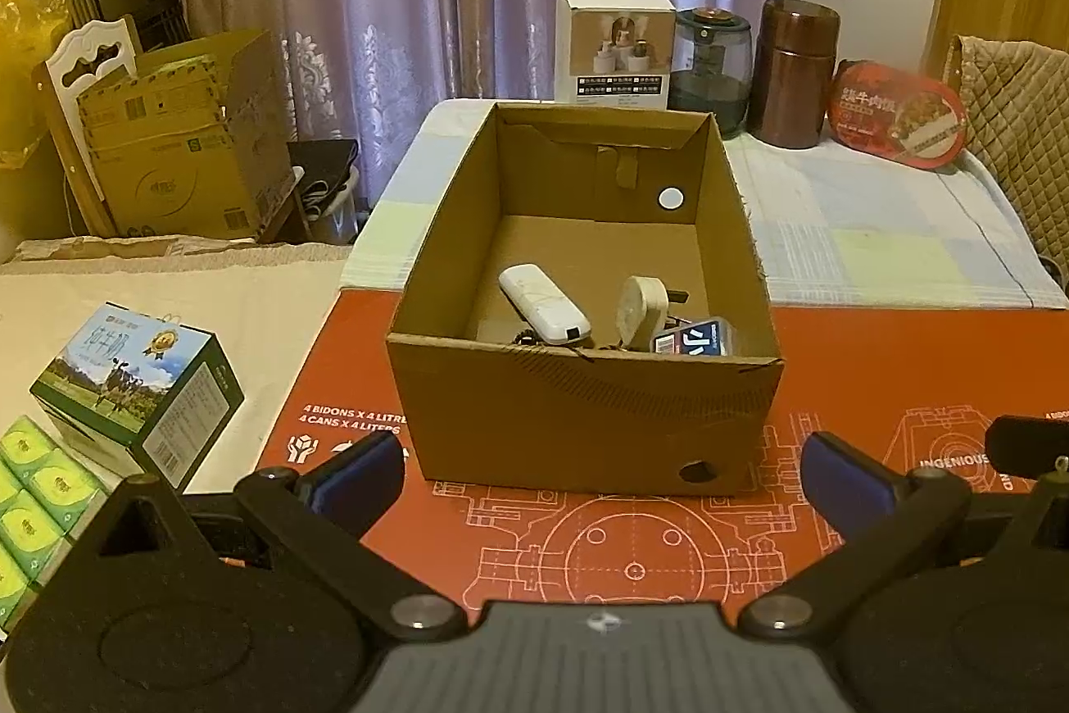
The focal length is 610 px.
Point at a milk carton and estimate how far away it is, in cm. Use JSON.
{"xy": [140, 390], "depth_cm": 58.6}
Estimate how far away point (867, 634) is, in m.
0.053
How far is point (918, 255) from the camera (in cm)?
61.2
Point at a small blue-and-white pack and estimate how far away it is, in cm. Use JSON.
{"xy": [693, 338], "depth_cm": 38.9}
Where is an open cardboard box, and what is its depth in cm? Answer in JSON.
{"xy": [570, 415], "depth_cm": 32.9}
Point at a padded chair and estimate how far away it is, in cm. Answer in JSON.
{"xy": [1045, 136], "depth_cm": 81.5}
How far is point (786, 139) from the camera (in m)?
0.794
